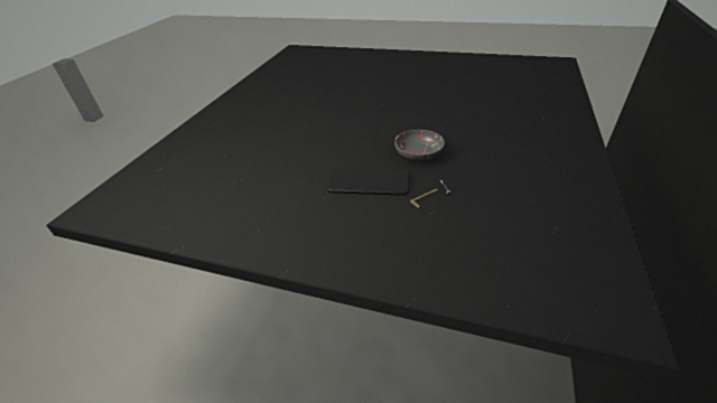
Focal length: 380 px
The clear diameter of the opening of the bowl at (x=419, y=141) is 9.6 cm.
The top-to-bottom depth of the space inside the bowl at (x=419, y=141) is 2.5 cm.
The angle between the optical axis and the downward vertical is 50°.
